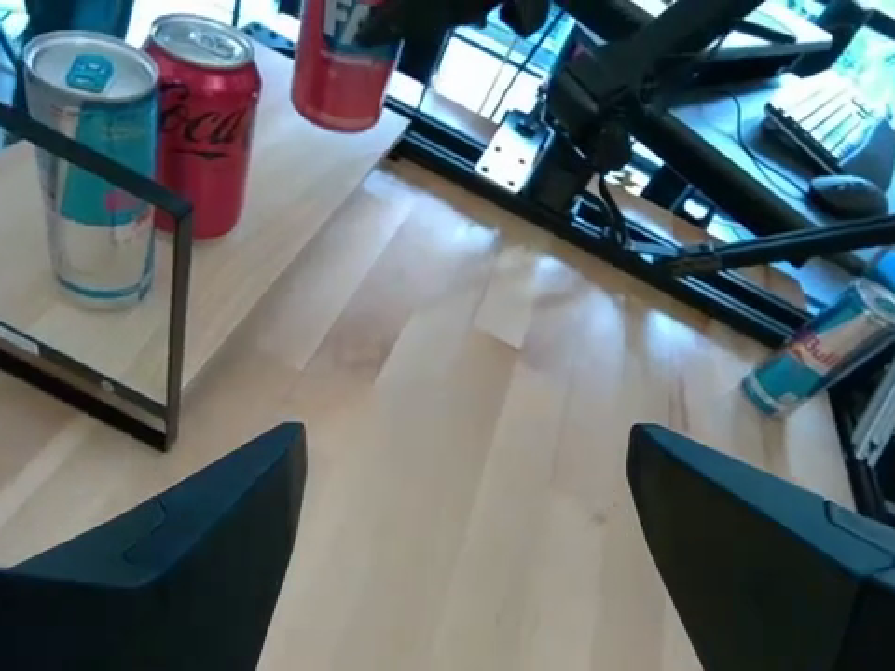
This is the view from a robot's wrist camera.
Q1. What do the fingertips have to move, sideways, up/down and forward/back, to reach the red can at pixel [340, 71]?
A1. 2.1 inches to the left, then 3.4 inches up, then 12.1 inches forward.

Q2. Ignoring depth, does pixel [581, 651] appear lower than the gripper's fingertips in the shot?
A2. Yes.

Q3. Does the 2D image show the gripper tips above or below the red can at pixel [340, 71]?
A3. Below.

